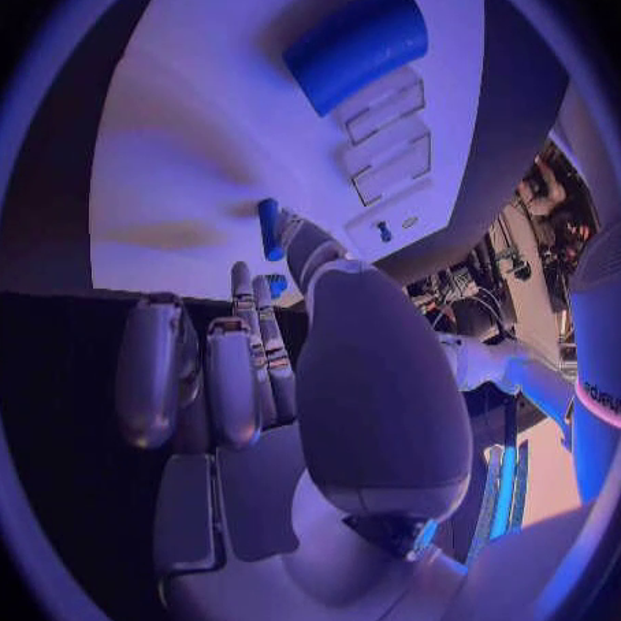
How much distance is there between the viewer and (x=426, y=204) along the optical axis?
20.3cm

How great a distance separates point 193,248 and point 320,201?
5.14 inches

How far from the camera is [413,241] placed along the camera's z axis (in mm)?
302

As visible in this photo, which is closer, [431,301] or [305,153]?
[305,153]

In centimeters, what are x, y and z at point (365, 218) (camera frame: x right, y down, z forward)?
(6.5, -8.7, 19.9)

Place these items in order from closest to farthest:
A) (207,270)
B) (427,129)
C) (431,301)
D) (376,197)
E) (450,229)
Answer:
1. (427,129)
2. (376,197)
3. (207,270)
4. (450,229)
5. (431,301)

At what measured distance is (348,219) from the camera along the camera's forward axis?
0.659ft

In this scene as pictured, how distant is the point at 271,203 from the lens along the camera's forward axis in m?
0.130

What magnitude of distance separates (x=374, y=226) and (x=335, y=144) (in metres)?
0.122

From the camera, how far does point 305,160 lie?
0.120 m

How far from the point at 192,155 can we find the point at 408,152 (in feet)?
0.508

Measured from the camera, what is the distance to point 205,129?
2.96 inches

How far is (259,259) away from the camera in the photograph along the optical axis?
218 millimetres

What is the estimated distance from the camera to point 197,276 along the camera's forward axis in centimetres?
20.3

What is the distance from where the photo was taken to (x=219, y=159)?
95 mm

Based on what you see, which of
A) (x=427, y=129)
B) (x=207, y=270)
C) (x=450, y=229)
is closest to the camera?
(x=427, y=129)

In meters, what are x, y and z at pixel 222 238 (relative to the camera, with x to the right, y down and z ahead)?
(-0.086, -0.057, 0.162)

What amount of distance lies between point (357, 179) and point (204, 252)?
15.6 centimetres

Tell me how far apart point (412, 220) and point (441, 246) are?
23.6cm

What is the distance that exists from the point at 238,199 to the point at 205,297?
0.583 ft

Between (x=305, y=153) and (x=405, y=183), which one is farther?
(x=405, y=183)

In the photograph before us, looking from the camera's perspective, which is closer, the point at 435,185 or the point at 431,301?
the point at 435,185

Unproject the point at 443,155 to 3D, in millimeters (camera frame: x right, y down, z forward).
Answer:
(134, -127, 131)
